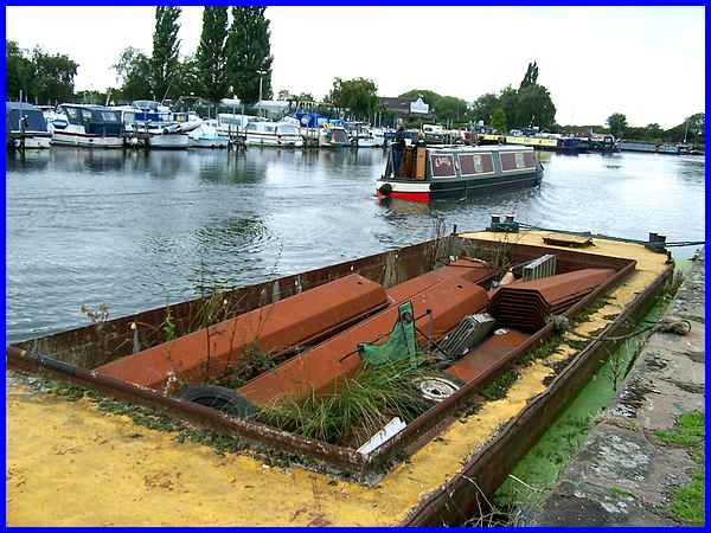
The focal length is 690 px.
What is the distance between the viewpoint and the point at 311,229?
66.8 feet

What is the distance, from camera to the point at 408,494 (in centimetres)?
404

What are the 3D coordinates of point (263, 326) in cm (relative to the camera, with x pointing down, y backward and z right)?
(60, -693, -92)

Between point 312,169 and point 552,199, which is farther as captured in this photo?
point 312,169

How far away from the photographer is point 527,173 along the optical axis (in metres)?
34.7

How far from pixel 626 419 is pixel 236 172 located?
3319 centimetres

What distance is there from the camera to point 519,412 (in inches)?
208

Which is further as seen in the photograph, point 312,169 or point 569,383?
point 312,169

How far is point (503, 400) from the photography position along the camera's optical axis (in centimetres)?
569

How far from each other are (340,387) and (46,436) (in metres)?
2.31

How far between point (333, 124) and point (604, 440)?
241 ft

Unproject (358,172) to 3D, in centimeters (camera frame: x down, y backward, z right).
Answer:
(-580, -4256, 18)

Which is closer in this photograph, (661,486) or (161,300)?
(661,486)

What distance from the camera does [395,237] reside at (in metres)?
20.2

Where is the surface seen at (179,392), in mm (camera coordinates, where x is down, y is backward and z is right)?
(956, -5234, -1333)

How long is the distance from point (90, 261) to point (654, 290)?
35.1ft

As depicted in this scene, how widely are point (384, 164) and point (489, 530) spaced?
165ft

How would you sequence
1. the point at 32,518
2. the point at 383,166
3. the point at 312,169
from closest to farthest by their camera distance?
the point at 32,518 → the point at 312,169 → the point at 383,166

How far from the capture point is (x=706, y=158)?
737cm

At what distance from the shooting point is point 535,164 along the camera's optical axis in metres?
36.1

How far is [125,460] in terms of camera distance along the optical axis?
13.8ft

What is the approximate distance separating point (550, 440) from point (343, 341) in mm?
2096

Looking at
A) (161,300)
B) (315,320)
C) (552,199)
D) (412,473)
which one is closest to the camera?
(412,473)
